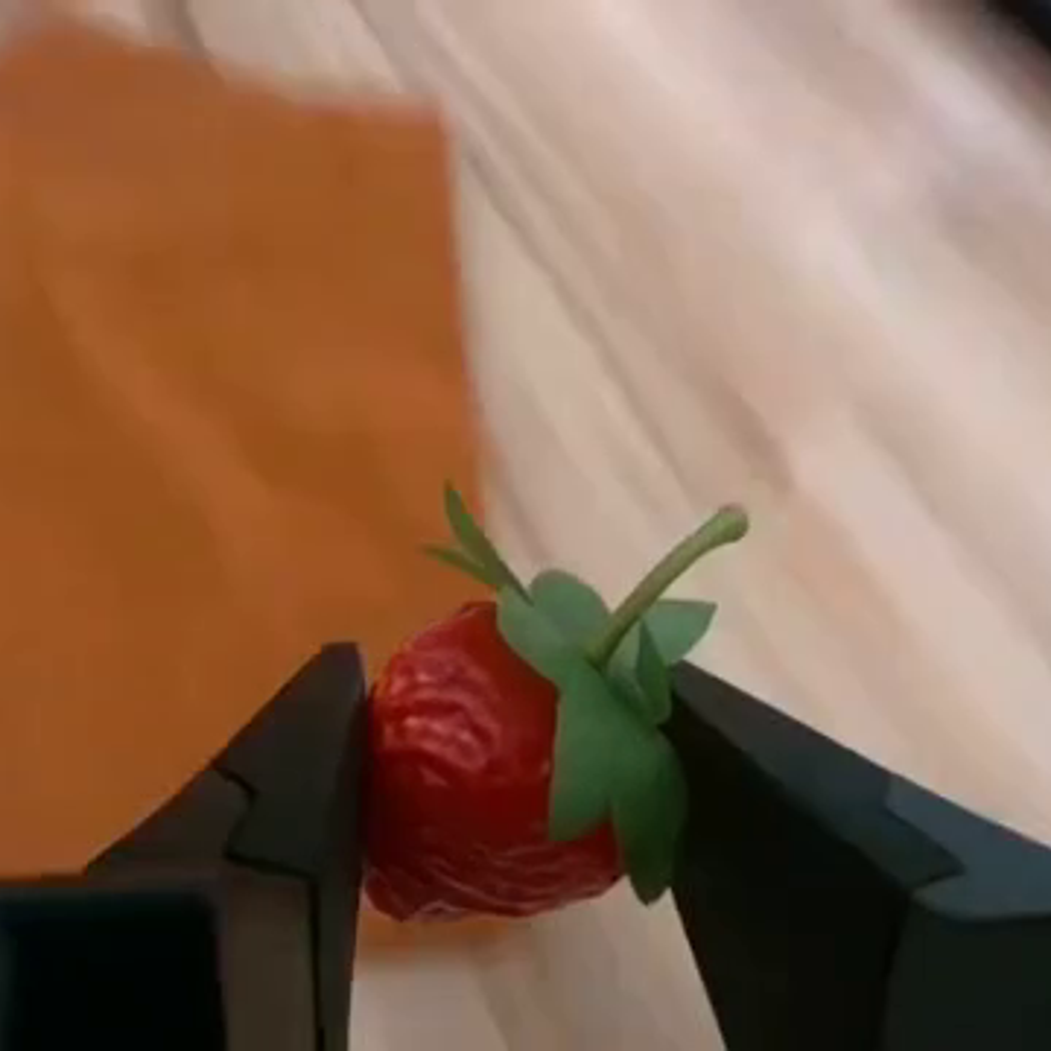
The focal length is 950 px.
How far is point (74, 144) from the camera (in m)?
0.262
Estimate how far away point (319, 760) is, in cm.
7.7
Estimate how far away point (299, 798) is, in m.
0.070
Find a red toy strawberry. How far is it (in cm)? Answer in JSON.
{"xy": [526, 786], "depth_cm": 8.9}
